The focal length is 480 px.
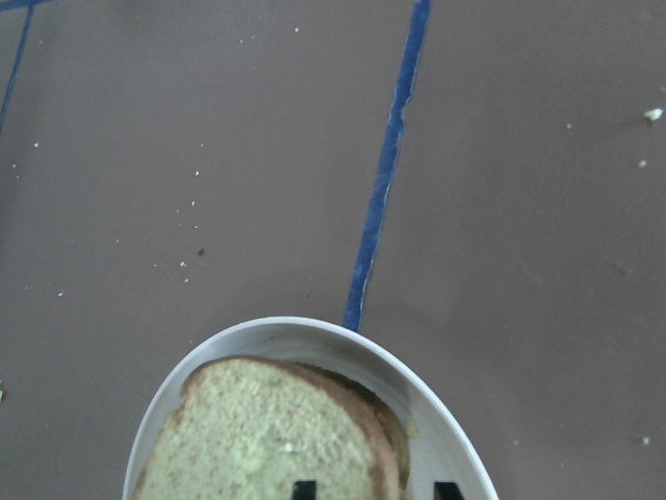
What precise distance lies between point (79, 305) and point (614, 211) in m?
0.334

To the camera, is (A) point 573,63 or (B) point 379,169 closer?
(A) point 573,63

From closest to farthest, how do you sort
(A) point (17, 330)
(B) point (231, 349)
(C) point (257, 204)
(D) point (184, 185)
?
1. (B) point (231, 349)
2. (C) point (257, 204)
3. (D) point (184, 185)
4. (A) point (17, 330)

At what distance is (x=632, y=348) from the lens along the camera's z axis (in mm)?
176

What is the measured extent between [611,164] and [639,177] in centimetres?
1.1

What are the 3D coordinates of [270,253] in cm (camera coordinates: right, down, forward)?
(-3.5, 0.3, 26.4)

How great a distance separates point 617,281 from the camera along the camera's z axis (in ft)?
0.595

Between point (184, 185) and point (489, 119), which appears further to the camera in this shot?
point (184, 185)

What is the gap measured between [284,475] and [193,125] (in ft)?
0.734

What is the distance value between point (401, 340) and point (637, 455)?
97 millimetres

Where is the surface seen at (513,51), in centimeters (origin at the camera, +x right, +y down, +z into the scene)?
(8.0, -8.8, 21.4)

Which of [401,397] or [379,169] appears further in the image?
[379,169]

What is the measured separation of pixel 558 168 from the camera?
198mm

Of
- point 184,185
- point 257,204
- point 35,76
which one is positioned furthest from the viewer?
point 35,76

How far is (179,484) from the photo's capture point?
0.195 m

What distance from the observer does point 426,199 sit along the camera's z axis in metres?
0.224

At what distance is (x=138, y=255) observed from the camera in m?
0.318

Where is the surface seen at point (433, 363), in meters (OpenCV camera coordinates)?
(0.043, 0.050, 0.211)

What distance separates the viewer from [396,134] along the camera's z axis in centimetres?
23.7

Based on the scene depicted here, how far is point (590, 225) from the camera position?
18.9cm

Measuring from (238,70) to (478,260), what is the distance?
19.0cm

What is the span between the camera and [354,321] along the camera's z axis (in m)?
0.233

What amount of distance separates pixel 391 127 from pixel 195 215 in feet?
0.442
